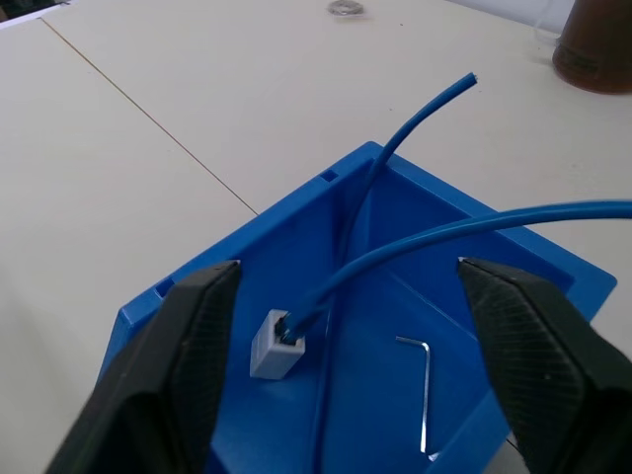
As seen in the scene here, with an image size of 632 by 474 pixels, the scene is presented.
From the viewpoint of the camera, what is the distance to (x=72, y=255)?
276 millimetres

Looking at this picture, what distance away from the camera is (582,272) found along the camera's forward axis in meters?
0.154

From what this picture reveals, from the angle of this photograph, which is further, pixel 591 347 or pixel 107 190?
pixel 107 190

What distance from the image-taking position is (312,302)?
0.175 m

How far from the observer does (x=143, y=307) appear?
0.158 meters

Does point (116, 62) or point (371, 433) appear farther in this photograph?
point (116, 62)

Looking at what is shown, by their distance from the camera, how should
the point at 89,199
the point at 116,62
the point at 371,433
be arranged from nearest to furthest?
1. the point at 371,433
2. the point at 89,199
3. the point at 116,62

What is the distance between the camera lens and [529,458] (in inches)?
2.73

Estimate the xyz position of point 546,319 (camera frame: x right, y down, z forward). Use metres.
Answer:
(0.041, 0.014, 0.067)

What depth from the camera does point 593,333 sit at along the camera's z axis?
0.064 m

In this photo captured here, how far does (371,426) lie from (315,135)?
24.8cm

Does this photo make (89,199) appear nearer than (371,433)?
No

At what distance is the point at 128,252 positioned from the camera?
0.276 m

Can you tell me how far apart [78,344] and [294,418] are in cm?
13.8

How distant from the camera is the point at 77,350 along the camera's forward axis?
0.229 meters

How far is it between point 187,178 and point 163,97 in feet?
0.459

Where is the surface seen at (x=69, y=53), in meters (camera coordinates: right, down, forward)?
(-0.306, -0.233, 0.487)

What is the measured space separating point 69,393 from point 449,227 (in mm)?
217

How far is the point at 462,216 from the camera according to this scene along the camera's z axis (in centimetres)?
18.0

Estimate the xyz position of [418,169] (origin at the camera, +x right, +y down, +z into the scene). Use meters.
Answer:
(0.054, -0.035, 0.197)

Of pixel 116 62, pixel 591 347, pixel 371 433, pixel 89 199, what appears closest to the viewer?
pixel 591 347

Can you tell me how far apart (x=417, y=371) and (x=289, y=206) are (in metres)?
0.114

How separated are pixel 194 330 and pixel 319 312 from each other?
0.385 ft
